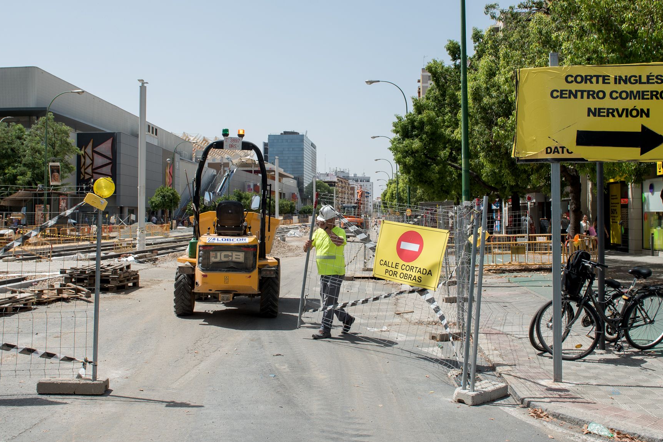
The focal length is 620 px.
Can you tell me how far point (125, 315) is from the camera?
1094 cm

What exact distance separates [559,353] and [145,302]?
871 centimetres

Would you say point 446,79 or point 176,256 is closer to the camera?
point 176,256

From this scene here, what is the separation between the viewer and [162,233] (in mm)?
46779

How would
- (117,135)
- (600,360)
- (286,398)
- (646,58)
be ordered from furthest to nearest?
(117,135)
(646,58)
(600,360)
(286,398)

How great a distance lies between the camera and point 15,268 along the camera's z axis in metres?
18.4

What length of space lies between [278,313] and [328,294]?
2.19 metres

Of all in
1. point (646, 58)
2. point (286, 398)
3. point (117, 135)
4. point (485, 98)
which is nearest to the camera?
point (286, 398)

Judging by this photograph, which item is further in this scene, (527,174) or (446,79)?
(446,79)

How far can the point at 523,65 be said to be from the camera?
18089 millimetres

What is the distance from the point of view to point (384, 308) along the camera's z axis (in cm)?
1286

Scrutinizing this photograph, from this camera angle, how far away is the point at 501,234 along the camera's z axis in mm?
22064

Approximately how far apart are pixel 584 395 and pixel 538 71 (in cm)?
328

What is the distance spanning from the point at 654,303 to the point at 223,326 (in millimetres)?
6013

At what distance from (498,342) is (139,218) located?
1950 cm

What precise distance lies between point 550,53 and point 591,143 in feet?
3.42

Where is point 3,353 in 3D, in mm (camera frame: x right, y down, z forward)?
(-4077, 1644, 7634)

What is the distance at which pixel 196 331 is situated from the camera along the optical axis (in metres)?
9.33

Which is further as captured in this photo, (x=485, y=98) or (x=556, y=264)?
(x=485, y=98)

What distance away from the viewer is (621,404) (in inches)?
226

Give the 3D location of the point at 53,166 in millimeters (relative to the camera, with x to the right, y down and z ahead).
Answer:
(-12711, -2494, 27815)

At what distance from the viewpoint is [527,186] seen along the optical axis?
26.9m

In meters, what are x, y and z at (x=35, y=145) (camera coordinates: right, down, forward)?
(-21.21, -5.42, 43.55)
